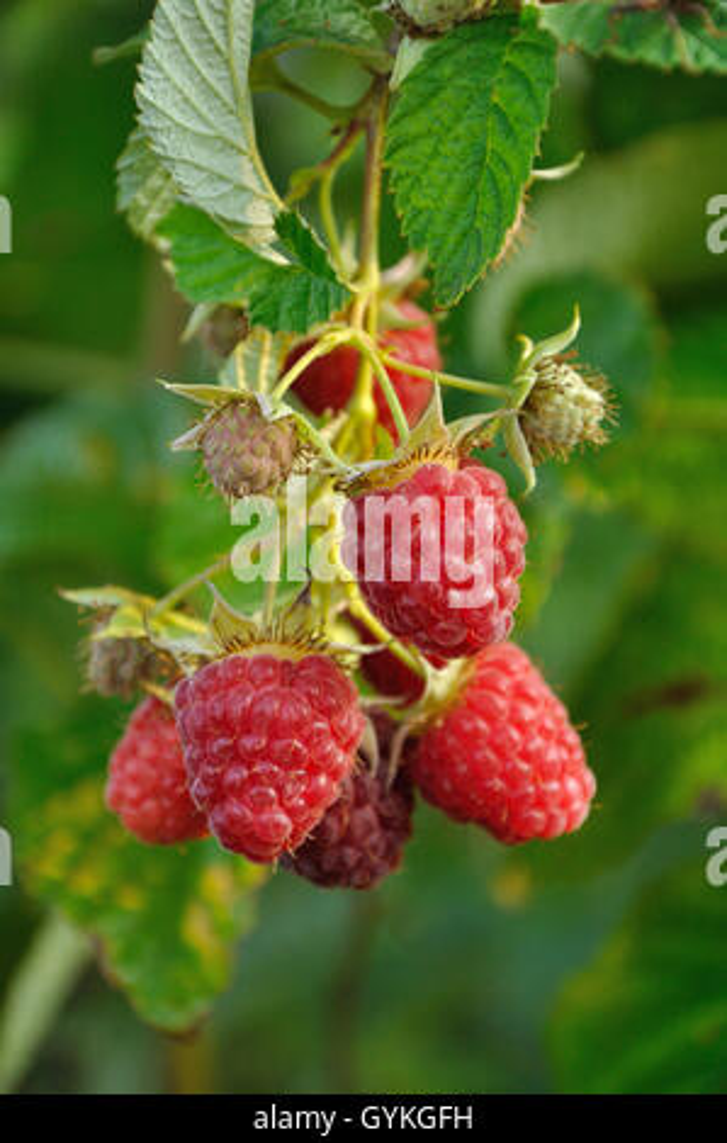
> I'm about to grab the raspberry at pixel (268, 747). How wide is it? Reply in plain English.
Roughly 1.8 centimeters.
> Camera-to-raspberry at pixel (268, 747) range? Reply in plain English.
21.5 centimeters, roughly.
